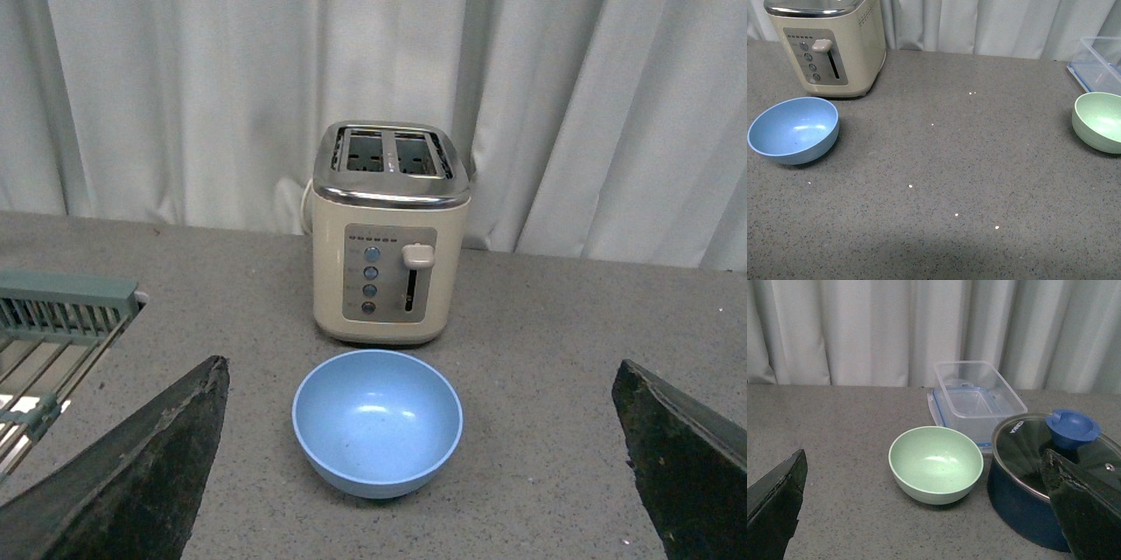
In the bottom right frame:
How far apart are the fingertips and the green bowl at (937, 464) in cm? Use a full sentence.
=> Measured at the fingertips, my distance to the green bowl at (937, 464) is 38.0cm.
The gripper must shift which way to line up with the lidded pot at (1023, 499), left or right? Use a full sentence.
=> To center on the lidded pot at (1023, 499), the arm must translate right.
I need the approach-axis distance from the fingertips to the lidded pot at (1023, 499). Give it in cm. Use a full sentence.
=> The remaining forward travel before the fingers are even with the lidded pot at (1023, 499) is 15.3cm.
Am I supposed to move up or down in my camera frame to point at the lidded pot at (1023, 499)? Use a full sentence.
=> As shown by the wrist cam, the gripper reaches the lidded pot at (1023, 499) in aim by moving down.
